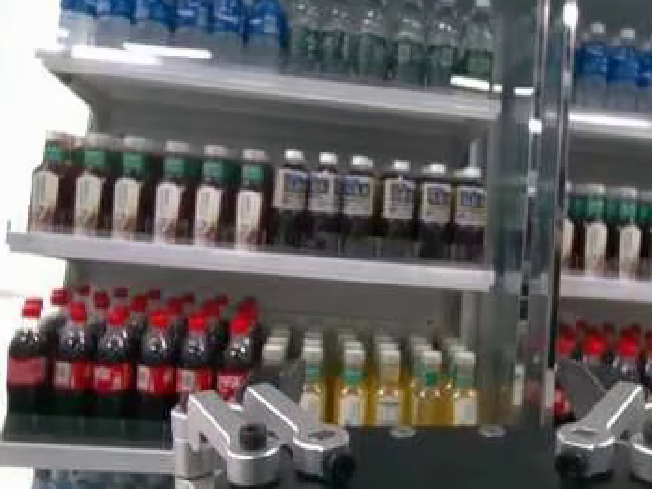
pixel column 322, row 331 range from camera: 51.3 inches
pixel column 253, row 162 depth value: 46.9 inches
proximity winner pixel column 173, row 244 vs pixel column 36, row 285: pixel column 173, row 244
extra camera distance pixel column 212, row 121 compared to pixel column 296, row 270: 12.9 inches
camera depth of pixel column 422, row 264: 44.9 inches
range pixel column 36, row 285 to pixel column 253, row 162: 29.8 inches
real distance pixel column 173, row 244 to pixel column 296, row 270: 9.1 inches
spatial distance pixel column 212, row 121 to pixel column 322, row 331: 21.8 inches
